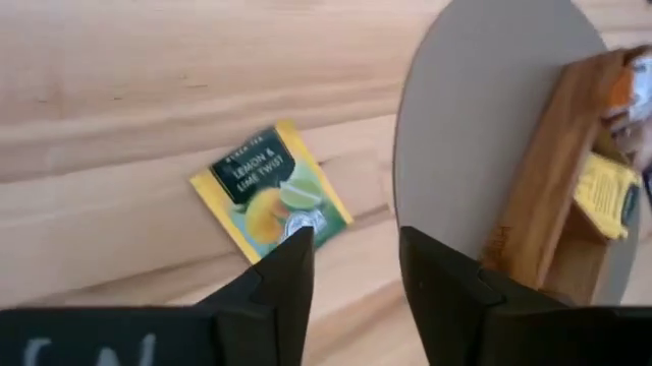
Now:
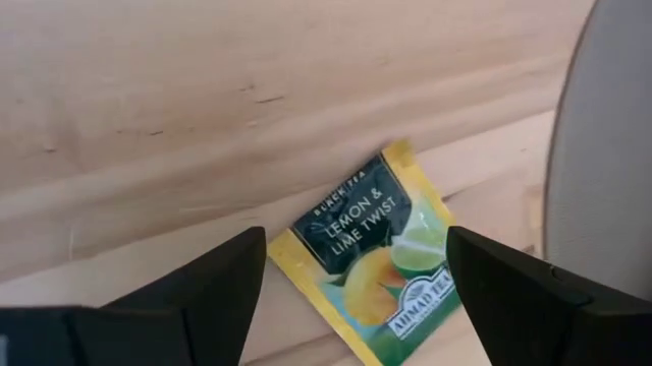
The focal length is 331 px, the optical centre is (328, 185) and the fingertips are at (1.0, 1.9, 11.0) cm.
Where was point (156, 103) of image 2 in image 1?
[120, 80]
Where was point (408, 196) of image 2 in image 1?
[292, 157]
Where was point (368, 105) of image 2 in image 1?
[264, 96]
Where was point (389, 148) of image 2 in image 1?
[280, 124]
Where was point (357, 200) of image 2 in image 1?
[256, 155]
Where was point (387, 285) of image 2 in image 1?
[277, 215]
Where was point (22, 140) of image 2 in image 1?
[23, 93]
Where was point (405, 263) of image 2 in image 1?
[290, 201]
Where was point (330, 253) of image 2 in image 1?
[236, 189]
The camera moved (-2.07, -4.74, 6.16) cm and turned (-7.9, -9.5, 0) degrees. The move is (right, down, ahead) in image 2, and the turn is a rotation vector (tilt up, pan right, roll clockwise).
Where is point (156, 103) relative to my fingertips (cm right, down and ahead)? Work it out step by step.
Same point in image 1: (120, 80)
Lens distortion: small
Corrected for the turn = (120, 80) rotated by (7.9, 9.5, 0) degrees = (182, 39)
Shift in y = 39 - 103 = -64 px
Pixels from centre = 39 - 185 = -146 px
Depth = (focal length * move down - pixels from centre * move ahead) / shift = (331 * (-4.74) - (-146) * 6.16) / (-64) = (-1568.94 - (-899.36)) / (-64) = -669.58 / (-64) = 10.5 cm
Right of the camera = (x - centre x) * depth / focal length = (156 - 328) * 10.5 / 331 = -5.5 cm
Down from the camera = (y - centre y) * depth / focal length = (103 - 185) * 10.5 / 331 = -2.6 cm
Offset = (right, down, depth) - fingertips = (-5.5, -2.6, 10.5) - (1.0, 1.9, 11.0) = (-6.5, -4.5, -0.5) cm
Between the fingers? no
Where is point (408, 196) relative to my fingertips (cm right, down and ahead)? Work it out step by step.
Same point in image 1: (292, 157)
Lens distortion: small
Corrected for the turn = (292, 157) rotated by (7.9, 9.5, 0) degrees = (347, 110)
Shift in y = 110 - 196 = -86 px
Pixels from centre = 110 - 185 = -75 px
Depth = (focal length * move down - pixels from centre * move ahead) / shift = (331 * (-4.74) - (-75) * 6.16) / (-86) = (-1568.94 - (-462)) / (-86) = -1106.94 / (-86) = 12.9 cm
Right of the camera = (x - centre x) * depth / focal length = (408 - 328) * 12.9 / 331 = 3.1 cm
Down from the camera = (y - centre y) * depth / focal length = (196 - 185) * 12.9 / 331 = 0.4 cm
Offset = (right, down, depth) - fingertips = (3.1, 0.4, 12.9) - (1.0, 1.9, 11.0) = (2.1, -1.5, 1.9) cm
Between the fingers? no
